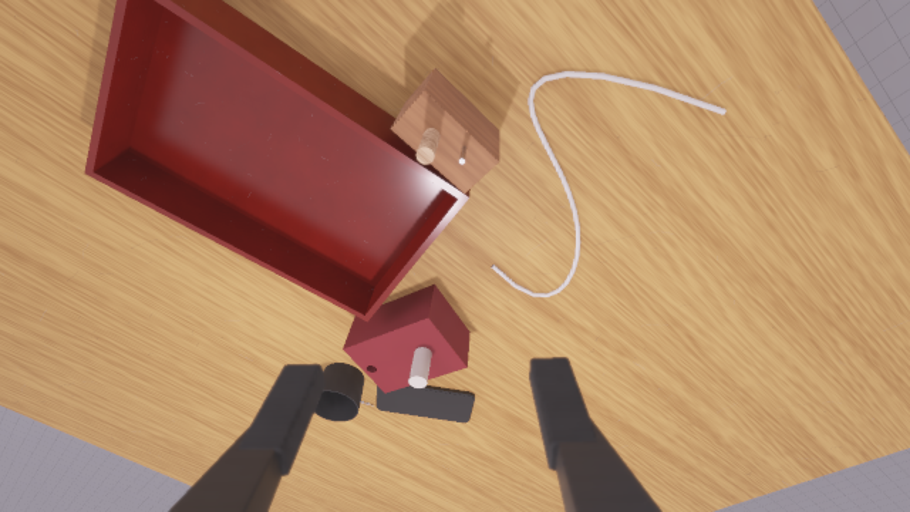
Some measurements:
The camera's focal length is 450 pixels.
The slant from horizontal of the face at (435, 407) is 0°.
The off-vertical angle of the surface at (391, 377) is 90°.
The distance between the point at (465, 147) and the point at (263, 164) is 9 inches.
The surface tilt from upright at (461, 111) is 0°.
